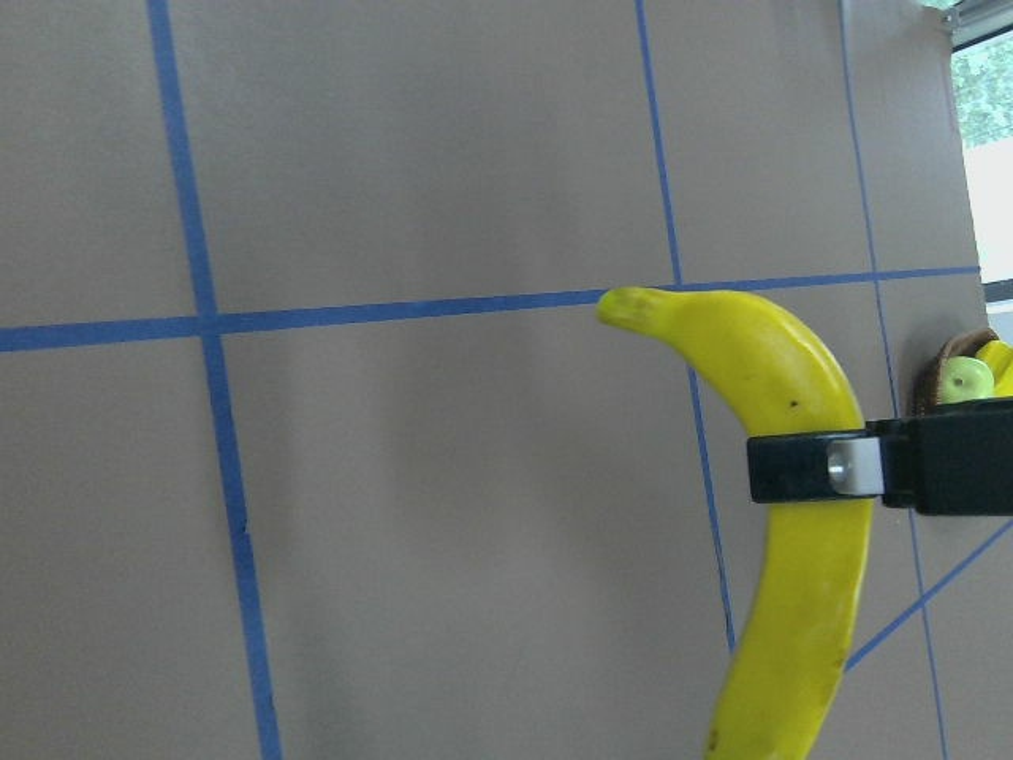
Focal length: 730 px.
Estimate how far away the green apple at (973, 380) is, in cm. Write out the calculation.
Physical size: about 6.3 cm
Edge pixels: (940, 380), (993, 380)
Size in pixels = 993 - 940 = 53 px
Depth = focal length * physical size / size in pixels = 730 * 6.3 / 53 = 86.8 cm
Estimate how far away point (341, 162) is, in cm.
42.0
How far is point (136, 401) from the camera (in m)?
0.338
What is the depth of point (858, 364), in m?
0.837
